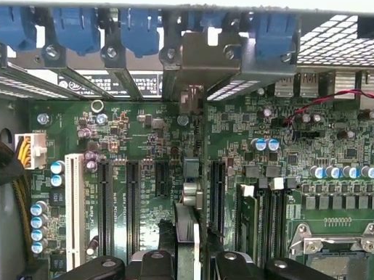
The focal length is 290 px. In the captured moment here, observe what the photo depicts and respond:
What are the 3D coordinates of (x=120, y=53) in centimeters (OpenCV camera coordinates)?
(-2.3, -3.0, 9.7)

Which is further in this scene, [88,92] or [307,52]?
[88,92]

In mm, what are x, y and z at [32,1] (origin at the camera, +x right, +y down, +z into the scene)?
(-31, -28, 56)

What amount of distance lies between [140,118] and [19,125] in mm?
85

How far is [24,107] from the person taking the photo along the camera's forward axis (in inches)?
7.77

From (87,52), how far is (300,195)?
0.619 ft

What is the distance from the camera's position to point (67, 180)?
19.2 centimetres

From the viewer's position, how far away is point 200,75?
0.11m

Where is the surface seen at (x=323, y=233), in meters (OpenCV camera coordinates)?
(0.105, 0.072, 0.222)

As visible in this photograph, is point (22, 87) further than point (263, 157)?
No

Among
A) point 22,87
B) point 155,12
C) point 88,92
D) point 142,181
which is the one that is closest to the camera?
point 155,12

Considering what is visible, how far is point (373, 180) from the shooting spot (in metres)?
0.23

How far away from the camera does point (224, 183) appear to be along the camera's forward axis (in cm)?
21.1

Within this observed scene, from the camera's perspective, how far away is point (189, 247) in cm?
12.8

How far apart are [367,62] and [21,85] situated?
18.8 cm

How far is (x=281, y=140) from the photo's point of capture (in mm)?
217

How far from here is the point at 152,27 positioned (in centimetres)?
8.8

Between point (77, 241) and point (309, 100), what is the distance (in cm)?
19.5

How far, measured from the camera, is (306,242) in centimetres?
21.9

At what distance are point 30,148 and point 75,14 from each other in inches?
4.92

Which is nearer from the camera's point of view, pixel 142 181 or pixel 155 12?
pixel 155 12

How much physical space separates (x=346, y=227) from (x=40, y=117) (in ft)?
0.80

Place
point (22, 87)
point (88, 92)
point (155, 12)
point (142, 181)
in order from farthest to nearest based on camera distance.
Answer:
point (142, 181) → point (88, 92) → point (22, 87) → point (155, 12)
